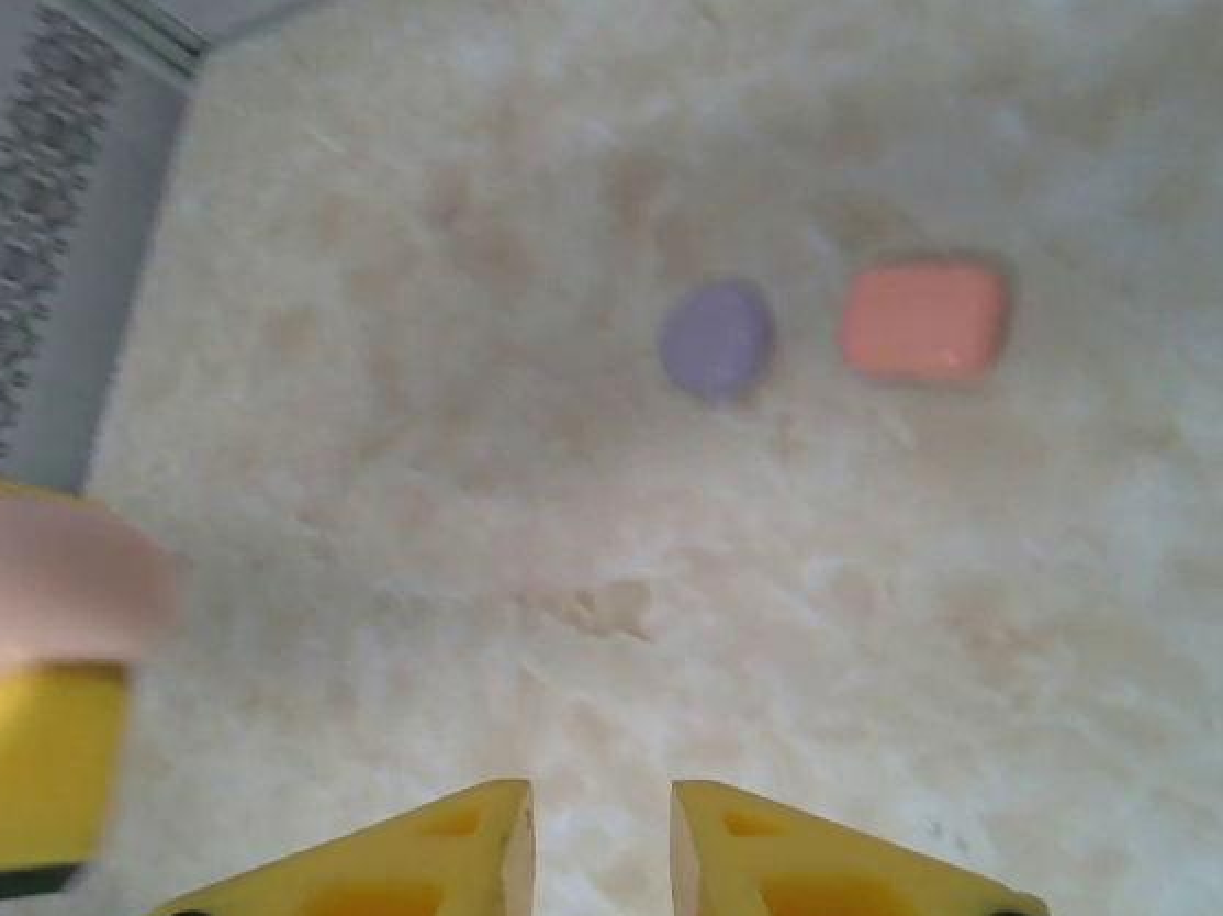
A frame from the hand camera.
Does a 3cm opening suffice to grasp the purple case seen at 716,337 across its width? nope
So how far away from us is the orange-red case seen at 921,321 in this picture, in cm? 32.3cm
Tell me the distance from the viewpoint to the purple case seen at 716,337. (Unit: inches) 14.6in
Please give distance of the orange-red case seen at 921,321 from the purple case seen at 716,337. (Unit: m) 0.085m
